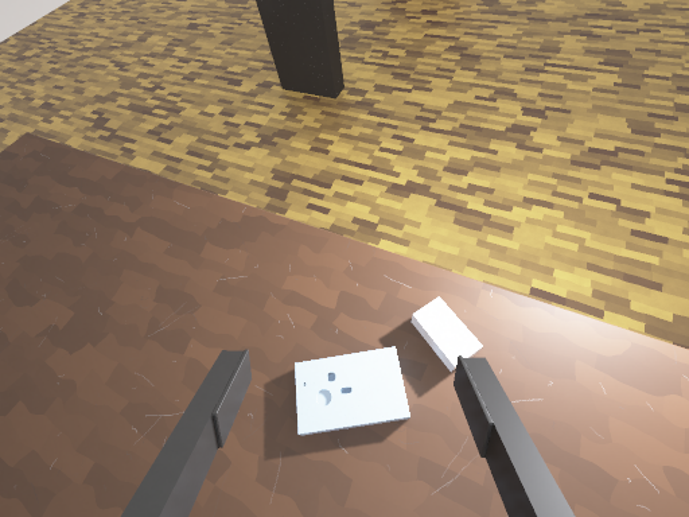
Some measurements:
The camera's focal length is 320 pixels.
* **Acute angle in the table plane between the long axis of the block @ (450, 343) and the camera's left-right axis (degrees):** 58°
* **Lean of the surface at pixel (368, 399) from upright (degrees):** 90°
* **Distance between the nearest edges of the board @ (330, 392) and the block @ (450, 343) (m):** 0.037 meters
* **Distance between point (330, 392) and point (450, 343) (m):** 0.142 meters
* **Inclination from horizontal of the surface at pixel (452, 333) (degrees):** 0°
